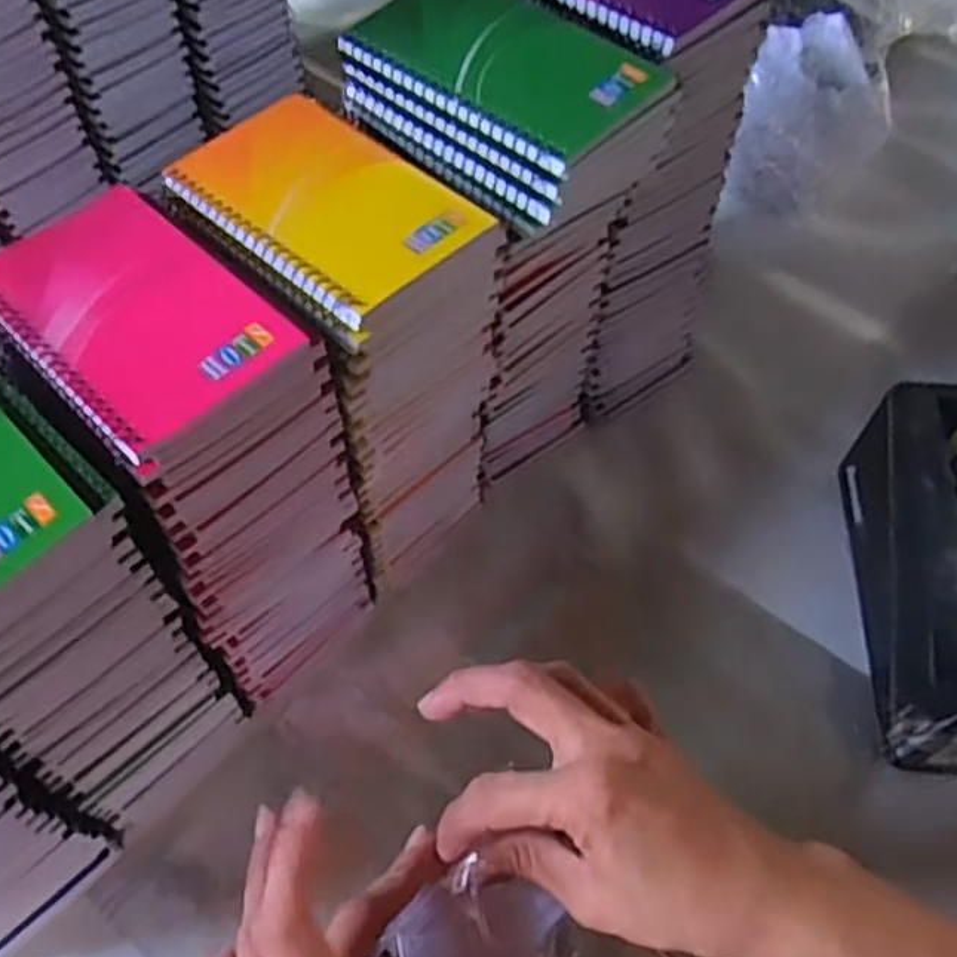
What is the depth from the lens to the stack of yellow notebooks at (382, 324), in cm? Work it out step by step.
Edges: (266, 108), (479, 500)
Actual size parallel to the image plane ~ 24.0 cm
Size in pixels = sqrt((479 - 266)**2 + (500 - 108)**2) = 446 px
Focal length ~ 890 px
Depth = focal length * actual size / size in pixels = 890 * 24.0 / 446 = 47.9 cm
